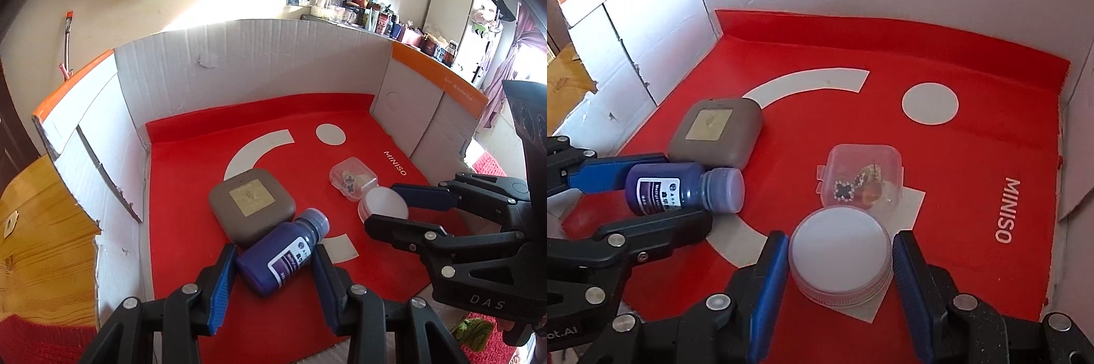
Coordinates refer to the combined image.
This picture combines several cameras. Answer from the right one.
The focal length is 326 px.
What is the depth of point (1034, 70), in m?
0.157
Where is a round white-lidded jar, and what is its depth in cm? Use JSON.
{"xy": [840, 261], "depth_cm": 11.4}
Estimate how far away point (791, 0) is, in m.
0.190
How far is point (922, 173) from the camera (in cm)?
14.6
